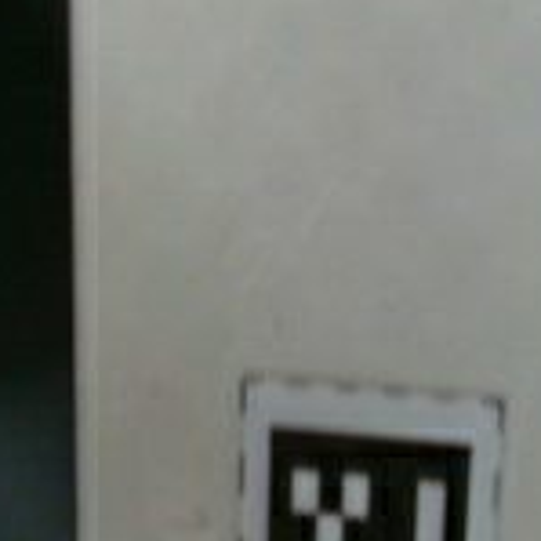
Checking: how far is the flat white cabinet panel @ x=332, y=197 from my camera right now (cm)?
around 6 centimeters
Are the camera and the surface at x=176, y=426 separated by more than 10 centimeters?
no
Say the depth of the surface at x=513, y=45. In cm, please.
around 6 centimeters
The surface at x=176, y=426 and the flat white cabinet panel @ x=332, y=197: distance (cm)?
around 2 centimeters
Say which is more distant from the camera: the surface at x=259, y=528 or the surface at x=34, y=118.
the surface at x=34, y=118
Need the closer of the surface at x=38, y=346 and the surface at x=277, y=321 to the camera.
the surface at x=277, y=321
